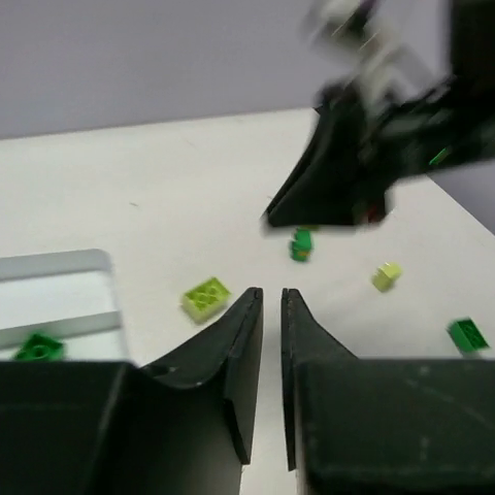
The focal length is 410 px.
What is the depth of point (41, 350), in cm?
37.0
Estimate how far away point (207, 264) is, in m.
0.519
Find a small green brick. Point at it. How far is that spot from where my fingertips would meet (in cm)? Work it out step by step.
Where the fingertips would meet: at (271, 297), depth: about 14.9 cm
Small green brick: at (203, 301), depth: about 45.8 cm
Ahead = object depth - fingertip depth = 45.8 - 14.9 = 30.9 cm
Right of the fingertips: about -8.8 cm
Down from the fingertips: about 4.0 cm
Total distance = sqrt(ahead^2 + right^2 + down^2) = sqrt(30.9^2 + (-8.8)^2 + 4.0^2) = 32.4 cm
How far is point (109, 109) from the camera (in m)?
0.607
